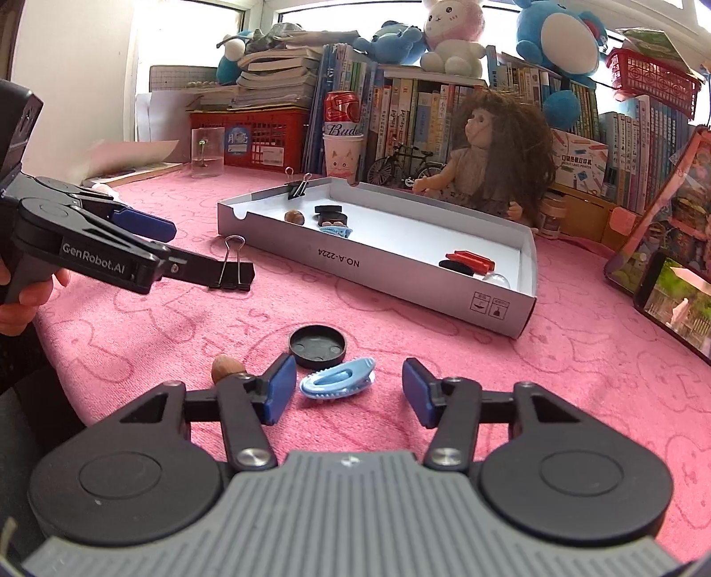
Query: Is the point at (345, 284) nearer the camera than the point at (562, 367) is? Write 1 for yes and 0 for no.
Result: 0
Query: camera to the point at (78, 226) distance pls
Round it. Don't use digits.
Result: Twelve centimetres.
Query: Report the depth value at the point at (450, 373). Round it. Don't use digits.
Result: Eighteen centimetres.
